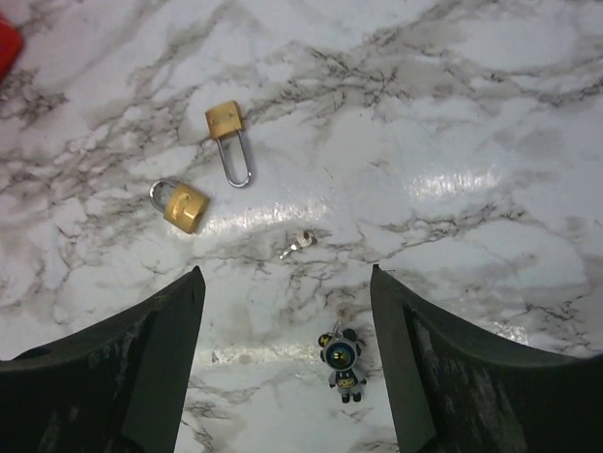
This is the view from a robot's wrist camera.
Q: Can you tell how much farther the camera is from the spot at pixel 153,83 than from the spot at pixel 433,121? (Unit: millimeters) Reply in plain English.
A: It's 72 mm deeper.
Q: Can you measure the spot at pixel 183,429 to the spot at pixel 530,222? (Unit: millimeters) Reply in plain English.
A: I get 341 mm.
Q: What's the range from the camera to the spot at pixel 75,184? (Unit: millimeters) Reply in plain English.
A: Maybe 385 mm.
